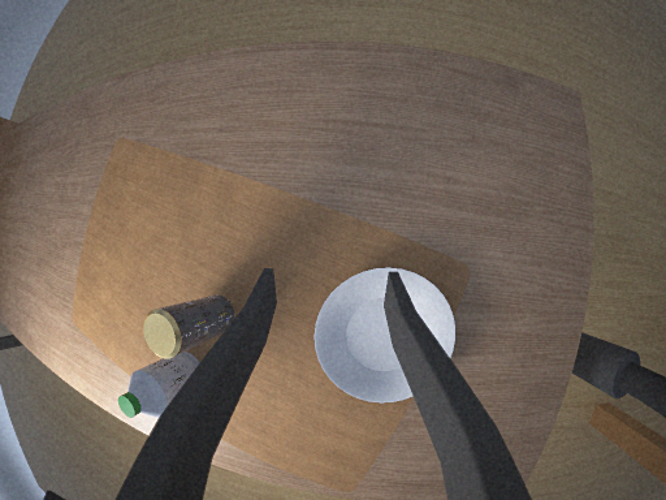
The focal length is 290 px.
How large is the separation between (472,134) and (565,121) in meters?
0.187

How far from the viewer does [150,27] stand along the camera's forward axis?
1361 millimetres

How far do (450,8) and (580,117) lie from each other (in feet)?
4.616

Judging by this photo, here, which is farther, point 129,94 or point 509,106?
point 129,94

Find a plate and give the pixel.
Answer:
(366, 335)

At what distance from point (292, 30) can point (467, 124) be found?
138.6cm

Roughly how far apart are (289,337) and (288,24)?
160.9 centimetres

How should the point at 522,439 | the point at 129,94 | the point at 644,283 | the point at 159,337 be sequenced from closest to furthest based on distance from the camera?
the point at 159,337, the point at 522,439, the point at 129,94, the point at 644,283

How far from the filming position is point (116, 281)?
40.4 cm

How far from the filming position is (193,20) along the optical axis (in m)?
1.305

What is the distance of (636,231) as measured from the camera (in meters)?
0.949

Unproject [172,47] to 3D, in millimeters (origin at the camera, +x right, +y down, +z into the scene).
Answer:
(-1034, -1302, 1313)

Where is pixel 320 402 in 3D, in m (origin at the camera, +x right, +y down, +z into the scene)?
(-0.017, 0.210, 0.356)

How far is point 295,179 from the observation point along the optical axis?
368mm

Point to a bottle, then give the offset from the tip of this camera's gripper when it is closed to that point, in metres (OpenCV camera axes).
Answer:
[156, 386], offset (-0.217, 0.151, 0.157)

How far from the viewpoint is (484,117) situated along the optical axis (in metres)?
0.338

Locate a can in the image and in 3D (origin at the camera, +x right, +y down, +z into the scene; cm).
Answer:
[186, 324], at (-14.9, 7.6, 25.9)

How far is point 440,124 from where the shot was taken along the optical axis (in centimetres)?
34.6

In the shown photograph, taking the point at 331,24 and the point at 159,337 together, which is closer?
the point at 159,337

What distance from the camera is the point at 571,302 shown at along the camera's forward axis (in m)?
0.314
